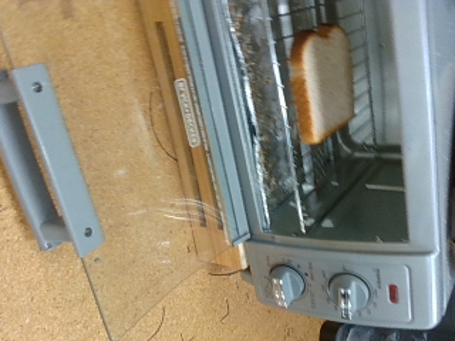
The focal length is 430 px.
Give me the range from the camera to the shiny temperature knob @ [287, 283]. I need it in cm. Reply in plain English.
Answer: It's about 42 cm away.
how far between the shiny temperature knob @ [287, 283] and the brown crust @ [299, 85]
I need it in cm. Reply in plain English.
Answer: Close to 19 cm.
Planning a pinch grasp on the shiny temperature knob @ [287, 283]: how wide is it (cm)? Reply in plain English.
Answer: Best guess: 4 cm.
